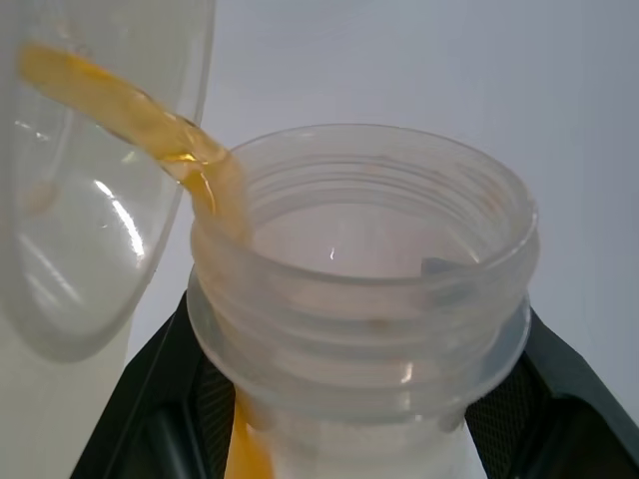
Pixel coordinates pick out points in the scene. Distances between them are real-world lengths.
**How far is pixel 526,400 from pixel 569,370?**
Approx. 0.9 cm.

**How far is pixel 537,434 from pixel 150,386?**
Approx. 6.4 cm.

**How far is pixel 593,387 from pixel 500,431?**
Approx. 1.7 cm.

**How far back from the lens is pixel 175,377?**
Approx. 6.3 cm.

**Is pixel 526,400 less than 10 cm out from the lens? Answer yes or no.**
Yes.

